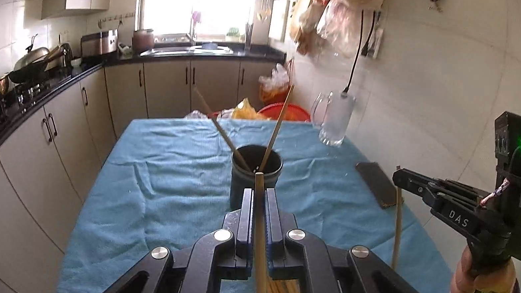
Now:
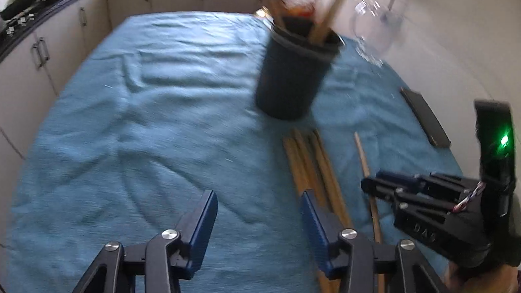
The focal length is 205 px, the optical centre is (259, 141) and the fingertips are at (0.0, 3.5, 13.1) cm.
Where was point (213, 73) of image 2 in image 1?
[202, 184]
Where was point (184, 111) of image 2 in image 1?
[185, 214]
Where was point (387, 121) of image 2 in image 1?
[335, 200]
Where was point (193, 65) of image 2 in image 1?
[188, 177]
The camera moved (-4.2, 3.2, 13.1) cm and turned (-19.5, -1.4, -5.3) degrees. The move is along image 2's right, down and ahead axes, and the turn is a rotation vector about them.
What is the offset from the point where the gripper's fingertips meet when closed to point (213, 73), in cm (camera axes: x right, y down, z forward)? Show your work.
Match in image 1: (202, 184)
Lens distortion: too large to triangulate
Estimated depth ≈ 26.4 cm
Right of the camera ≈ -6.3 cm
Down from the camera ≈ -9.4 cm
From the fingertips = (right, down, depth) − fingertips = (-6.3, -9.4, 26.4) − (0.0, 3.5, 13.1) = (-6.3, -12.9, 13.3) cm
If I closed now, would that point be between the fingertips? no
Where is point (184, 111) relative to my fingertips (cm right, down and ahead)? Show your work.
Match in image 1: (185, 214)
Lens distortion: too large to triangulate
Estimated depth ≈ 21.2 cm
Right of the camera ≈ -8.3 cm
Down from the camera ≈ -3.4 cm
From the fingertips = (right, down, depth) − fingertips = (-8.3, -3.4, 21.2) − (0.0, 3.5, 13.1) = (-8.3, -6.9, 8.1) cm
If I closed now, would that point be between the fingertips? no
